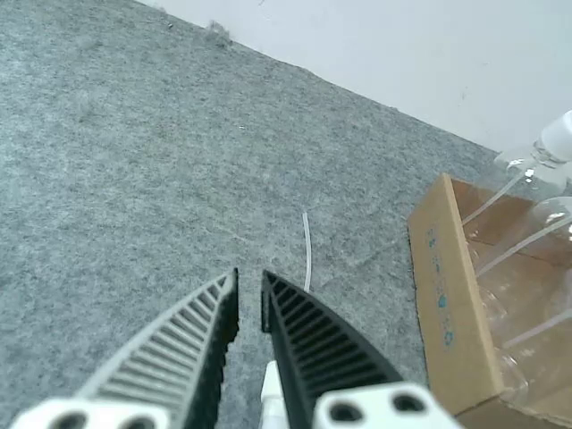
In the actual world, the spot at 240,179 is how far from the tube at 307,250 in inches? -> 3.1 inches
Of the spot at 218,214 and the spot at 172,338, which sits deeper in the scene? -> the spot at 218,214
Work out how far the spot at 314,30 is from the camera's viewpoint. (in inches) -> 17.4 inches
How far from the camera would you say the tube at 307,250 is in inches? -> 11.5 inches
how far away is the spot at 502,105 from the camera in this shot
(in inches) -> 17.3 inches
